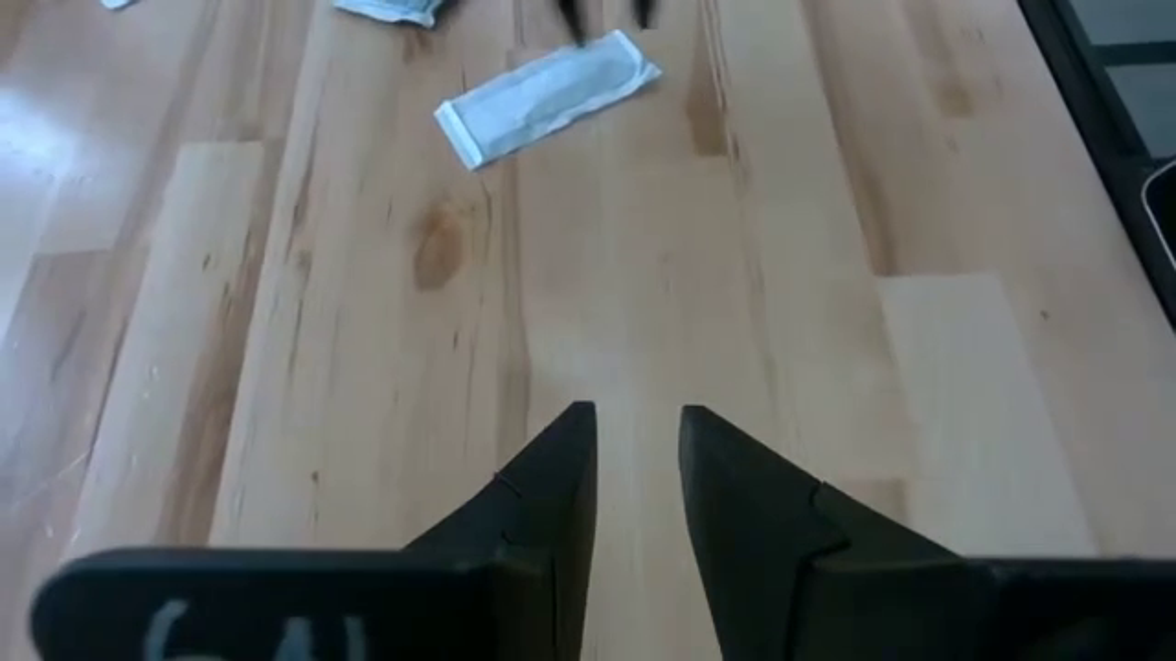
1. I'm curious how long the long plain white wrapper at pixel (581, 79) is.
approx. 91 millimeters
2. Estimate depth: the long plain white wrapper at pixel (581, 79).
approx. 252 millimeters
